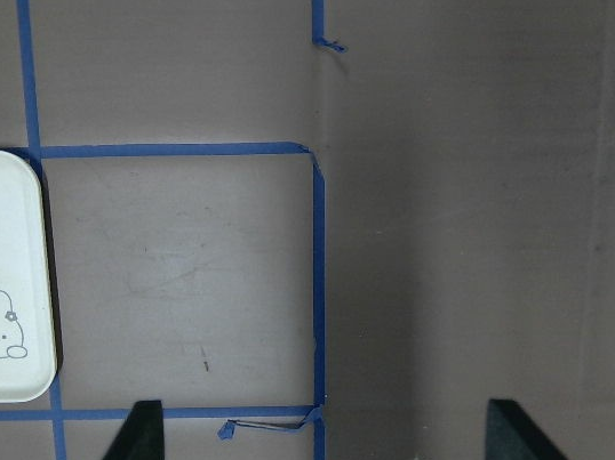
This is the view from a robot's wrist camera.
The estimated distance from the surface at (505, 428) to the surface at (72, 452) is 471 millimetres.
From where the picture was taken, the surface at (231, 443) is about 494 millimetres away.
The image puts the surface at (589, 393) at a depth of 500 millimetres.
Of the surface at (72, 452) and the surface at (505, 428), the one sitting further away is the surface at (72, 452).
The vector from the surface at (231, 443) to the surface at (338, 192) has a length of 254 millimetres.
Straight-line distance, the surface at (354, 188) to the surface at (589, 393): 292 millimetres.
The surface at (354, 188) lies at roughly 457 millimetres from the camera.
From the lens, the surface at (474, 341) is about 486 millimetres away.
